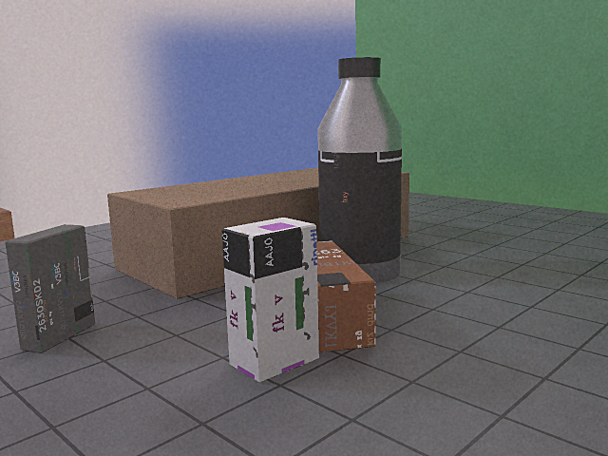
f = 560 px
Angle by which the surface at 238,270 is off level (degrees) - 90°
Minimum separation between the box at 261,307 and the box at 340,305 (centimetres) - 0.5 cm
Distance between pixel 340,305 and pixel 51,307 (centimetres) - 15.6 cm
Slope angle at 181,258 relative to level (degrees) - 90°
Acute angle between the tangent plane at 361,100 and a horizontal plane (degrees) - 61°
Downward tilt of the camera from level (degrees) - 12°
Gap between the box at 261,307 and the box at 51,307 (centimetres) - 10.3 cm
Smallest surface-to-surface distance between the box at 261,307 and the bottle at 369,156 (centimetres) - 11.0 cm
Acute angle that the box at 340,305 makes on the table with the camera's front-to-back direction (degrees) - 11°
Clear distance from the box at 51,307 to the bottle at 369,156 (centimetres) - 16.4 cm
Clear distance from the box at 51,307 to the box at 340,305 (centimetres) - 12.2 cm
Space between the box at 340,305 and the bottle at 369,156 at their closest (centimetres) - 2.3 cm
